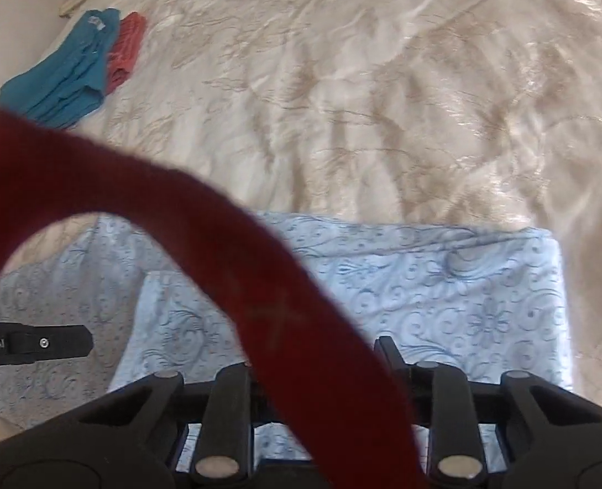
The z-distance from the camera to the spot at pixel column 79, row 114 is 48.0 centimeters.
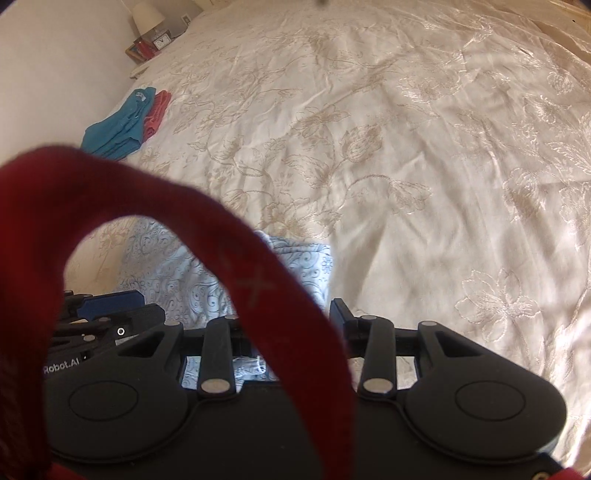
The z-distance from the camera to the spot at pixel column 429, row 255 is 21.7 centimeters.
